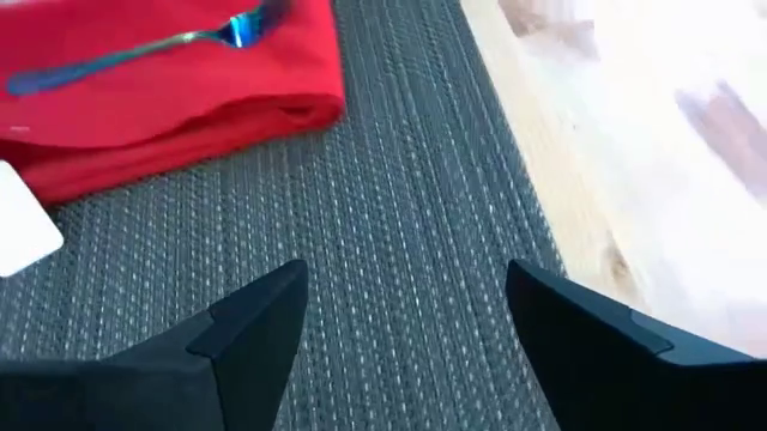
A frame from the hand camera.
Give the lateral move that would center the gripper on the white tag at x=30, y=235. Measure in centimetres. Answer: 20.5cm to the left
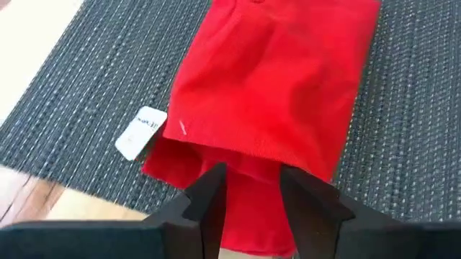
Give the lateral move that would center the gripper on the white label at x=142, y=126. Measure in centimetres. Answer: 7.5cm to the left
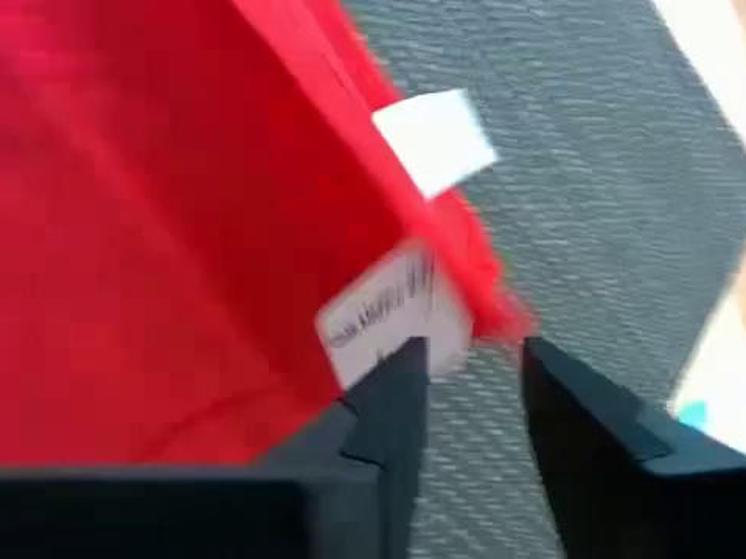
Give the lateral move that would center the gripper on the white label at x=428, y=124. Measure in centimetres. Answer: 1.6cm to the left
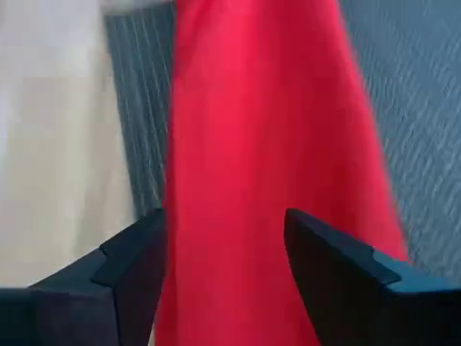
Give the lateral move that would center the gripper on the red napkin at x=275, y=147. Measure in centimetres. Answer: 3.0cm to the right
